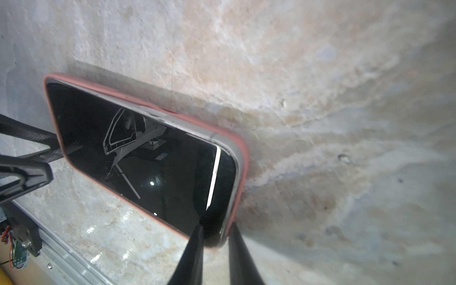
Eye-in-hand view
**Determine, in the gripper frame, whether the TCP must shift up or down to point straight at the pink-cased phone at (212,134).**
up

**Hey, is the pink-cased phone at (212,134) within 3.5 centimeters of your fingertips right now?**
no

